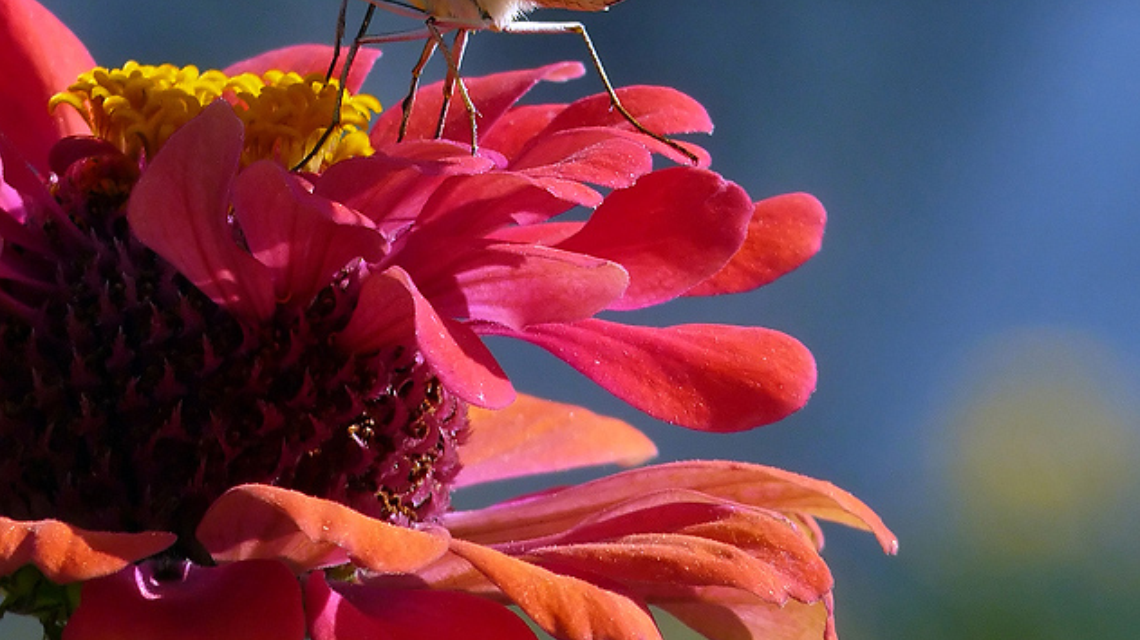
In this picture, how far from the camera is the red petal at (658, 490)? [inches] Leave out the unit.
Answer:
6.2
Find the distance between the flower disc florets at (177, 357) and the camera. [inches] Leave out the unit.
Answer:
5.9
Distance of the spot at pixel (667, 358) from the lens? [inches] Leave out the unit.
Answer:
6.0
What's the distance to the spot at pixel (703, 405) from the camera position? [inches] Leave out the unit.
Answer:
5.9
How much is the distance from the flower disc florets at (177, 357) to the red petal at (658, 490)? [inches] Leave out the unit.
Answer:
1.1
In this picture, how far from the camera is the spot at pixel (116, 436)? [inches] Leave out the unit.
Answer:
5.8
